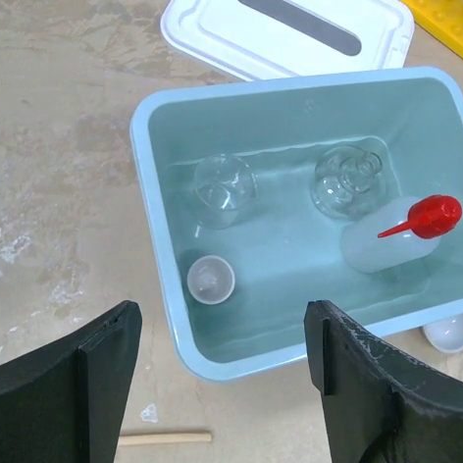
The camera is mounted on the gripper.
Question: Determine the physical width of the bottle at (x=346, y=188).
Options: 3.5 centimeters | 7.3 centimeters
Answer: 7.3 centimeters

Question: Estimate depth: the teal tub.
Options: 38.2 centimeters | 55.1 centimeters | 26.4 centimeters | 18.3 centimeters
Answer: 38.2 centimeters

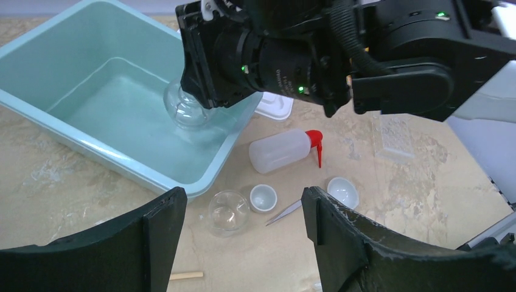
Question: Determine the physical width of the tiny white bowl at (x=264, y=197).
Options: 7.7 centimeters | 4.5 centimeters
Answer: 4.5 centimeters

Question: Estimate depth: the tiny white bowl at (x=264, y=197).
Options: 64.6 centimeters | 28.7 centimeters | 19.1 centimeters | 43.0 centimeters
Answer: 43.0 centimeters

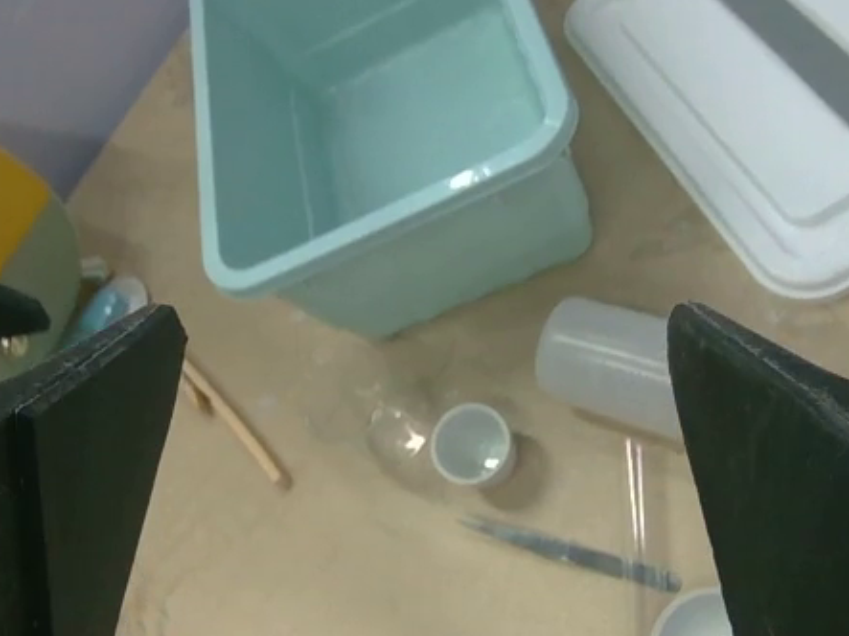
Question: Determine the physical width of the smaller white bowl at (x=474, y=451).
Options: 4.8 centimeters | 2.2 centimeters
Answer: 4.8 centimeters

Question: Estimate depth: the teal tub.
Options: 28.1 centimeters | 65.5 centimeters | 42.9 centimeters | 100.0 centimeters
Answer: 65.5 centimeters

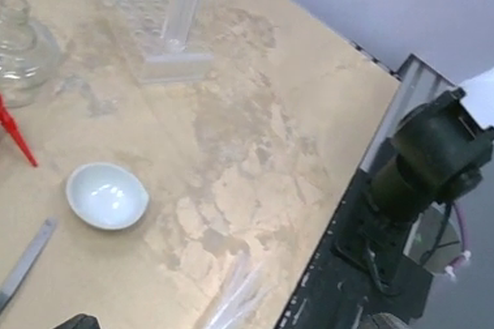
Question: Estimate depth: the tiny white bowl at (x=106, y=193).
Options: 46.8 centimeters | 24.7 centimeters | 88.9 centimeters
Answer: 46.8 centimeters

